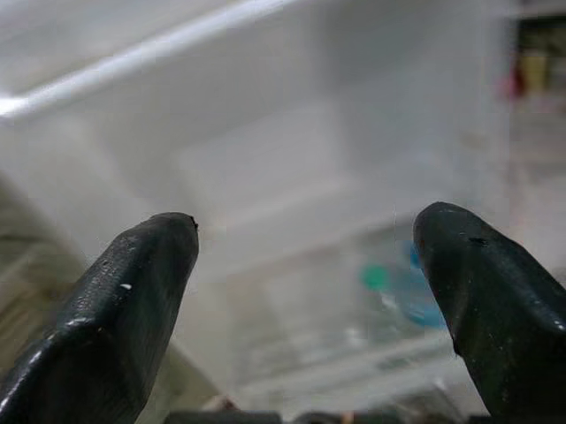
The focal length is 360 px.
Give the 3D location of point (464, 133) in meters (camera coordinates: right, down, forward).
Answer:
(0.166, -0.071, 0.331)

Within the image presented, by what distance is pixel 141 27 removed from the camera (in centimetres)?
23.5

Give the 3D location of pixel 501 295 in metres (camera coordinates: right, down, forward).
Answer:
(0.040, 0.016, 0.066)

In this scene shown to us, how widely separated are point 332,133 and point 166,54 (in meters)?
0.172

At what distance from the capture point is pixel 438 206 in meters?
0.099

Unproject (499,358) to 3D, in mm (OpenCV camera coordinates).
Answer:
(41, 28, 68)

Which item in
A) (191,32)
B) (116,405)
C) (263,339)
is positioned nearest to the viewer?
(116,405)

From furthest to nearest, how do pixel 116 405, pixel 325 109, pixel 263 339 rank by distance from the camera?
pixel 263 339 → pixel 325 109 → pixel 116 405

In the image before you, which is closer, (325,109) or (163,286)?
(163,286)

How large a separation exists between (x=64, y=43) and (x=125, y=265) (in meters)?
0.236

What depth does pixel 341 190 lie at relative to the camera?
1.286 ft

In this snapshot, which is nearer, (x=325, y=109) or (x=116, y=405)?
(x=116, y=405)

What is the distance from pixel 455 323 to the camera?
0.082m

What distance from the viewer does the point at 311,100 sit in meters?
0.334

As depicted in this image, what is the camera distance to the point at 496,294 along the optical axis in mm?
68

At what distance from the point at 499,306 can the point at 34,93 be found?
0.965ft

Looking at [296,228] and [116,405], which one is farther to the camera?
[296,228]

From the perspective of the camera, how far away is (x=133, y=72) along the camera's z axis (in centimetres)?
25.7

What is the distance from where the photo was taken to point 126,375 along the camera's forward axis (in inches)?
2.59

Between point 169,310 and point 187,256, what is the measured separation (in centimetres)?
1.7

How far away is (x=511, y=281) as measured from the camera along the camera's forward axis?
0.064 m
